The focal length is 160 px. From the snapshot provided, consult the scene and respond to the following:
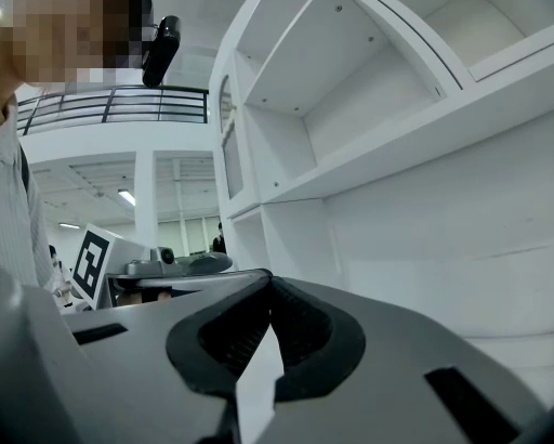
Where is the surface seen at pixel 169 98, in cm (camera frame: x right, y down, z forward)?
(-163.7, -182.1, 176.7)

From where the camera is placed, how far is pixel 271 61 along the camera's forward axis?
0.276 meters

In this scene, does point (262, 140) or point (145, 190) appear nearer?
point (262, 140)

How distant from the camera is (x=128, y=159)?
1527mm

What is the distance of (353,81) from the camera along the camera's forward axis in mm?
338

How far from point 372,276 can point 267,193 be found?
37.9cm

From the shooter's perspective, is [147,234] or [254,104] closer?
[254,104]

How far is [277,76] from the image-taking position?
12.85 inches

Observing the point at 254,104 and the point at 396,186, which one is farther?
the point at 254,104

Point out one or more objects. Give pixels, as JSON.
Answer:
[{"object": "shelves", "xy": [435, 88]}]

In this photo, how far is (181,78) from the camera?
2.159m

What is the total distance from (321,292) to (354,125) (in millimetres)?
462

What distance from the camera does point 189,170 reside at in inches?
102.44

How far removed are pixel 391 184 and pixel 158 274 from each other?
0.470 m

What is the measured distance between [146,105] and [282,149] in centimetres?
265.1

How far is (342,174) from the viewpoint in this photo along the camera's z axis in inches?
10.04

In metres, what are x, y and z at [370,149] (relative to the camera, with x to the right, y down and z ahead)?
(0.108, -0.079, 0.160)

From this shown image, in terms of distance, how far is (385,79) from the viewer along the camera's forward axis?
26.8cm
